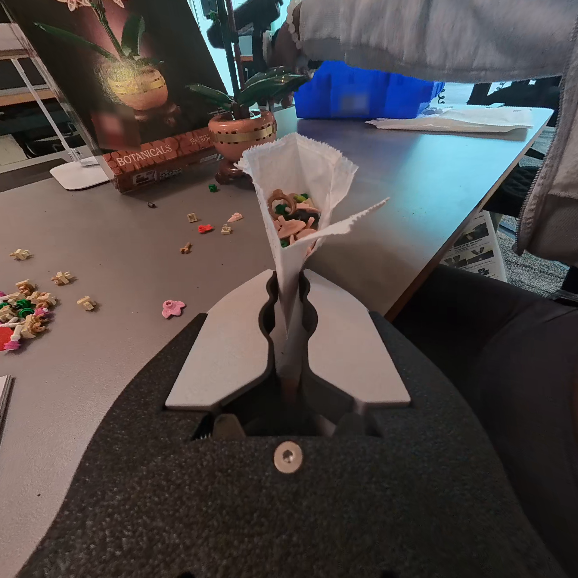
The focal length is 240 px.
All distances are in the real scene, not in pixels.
Input: The spot at pixel (x=196, y=366) from the spot at pixel (x=285, y=304), distance?
Output: 5.9 cm
Input: Guess how far the white paper bag at (x=300, y=175) is from the lens.
Output: 16.0 cm
Input: Estimate how far from the lens the grey sleeve at (x=438, y=34) is.
Output: 26.6 cm
